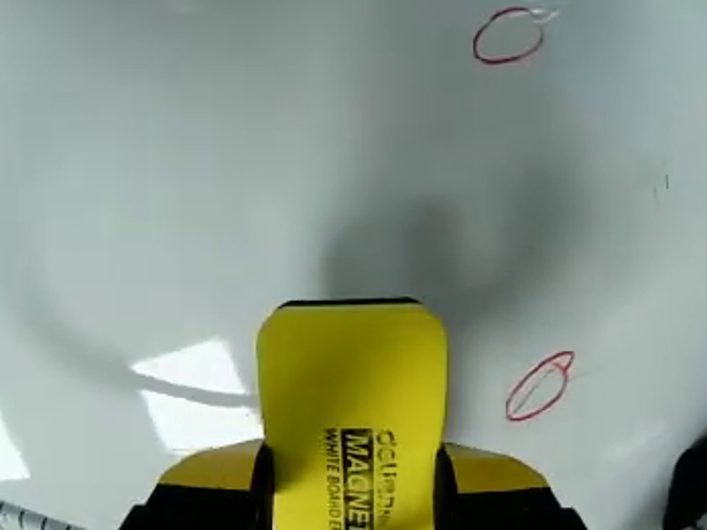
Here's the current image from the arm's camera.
Is it more than 30 cm from the camera to pixel [328, 271]?
no
How far apart are pixel [328, 271] and pixel [66, 92] in real space, point to point, in centimetres? A rough figure will do.
A straight line from pixel [328, 271] to pixel [66, 92] would be 15 cm long.
What's the range from the camera to pixel [66, 92], in centimetres? A rough figure will do.
Relative to the camera, pixel [66, 92] sits at a depth of 15 cm.
What distance is pixel [39, 59] from the camera at, in centimetres? A rough figure will do.
The camera's distance to pixel [39, 59] comes out to 15 cm.
Say the depth of pixel [53, 19]. In centimetres, please. A rough figure will do.
The distance between the lens and pixel [53, 19] is 15 cm.
How far is pixel [53, 19] located from pixel [311, 177], in centimetres? A rough figure will do.
The direct distance between pixel [53, 19] and pixel [311, 177] works out to 16 cm.
What depth would a depth sensor at the camera report for pixel [55, 21], in centimetres? A rough figure will do.
The distance between the lens and pixel [55, 21] is 15 cm.
Where along the depth axis is pixel [311, 177], counting from the camera, in centimetres? A rough figure will do.
The range from the camera to pixel [311, 177] is 16 cm.
